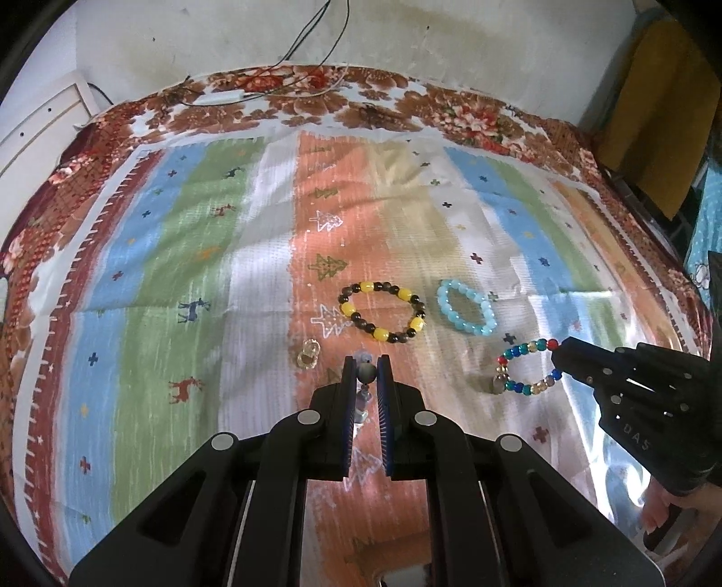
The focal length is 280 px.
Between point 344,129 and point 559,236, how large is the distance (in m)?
0.491

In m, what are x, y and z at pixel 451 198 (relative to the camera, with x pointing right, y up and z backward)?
(0.138, 0.162, -0.416)

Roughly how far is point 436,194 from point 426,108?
1.422ft

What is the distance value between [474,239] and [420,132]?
0.367 m

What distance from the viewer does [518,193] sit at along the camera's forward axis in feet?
1.628

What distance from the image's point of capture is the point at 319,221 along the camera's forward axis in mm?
336

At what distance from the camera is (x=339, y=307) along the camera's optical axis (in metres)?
0.275

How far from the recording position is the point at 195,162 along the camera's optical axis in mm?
386

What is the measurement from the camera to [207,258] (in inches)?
10.91

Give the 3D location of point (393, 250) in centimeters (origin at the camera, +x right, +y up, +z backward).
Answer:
(3.3, 5.7, -32.9)

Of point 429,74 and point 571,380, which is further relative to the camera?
point 429,74

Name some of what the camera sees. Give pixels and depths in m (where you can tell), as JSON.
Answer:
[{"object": "white cable", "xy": [226, 96]}, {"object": "striped patterned cloth", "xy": [181, 271], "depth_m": 0.260}, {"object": "yellow-and-black bead bracelet", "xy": [382, 312]}, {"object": "multicolour bead bracelet", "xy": [526, 368]}, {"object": "light blue bead bracelet", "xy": [467, 313]}]

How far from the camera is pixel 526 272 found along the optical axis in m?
0.347

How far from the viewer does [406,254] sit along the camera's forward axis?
32.8 cm

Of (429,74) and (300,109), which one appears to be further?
(429,74)

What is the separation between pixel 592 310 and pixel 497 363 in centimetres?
24.5

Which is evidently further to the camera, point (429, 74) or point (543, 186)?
point (429, 74)

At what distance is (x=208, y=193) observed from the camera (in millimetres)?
342
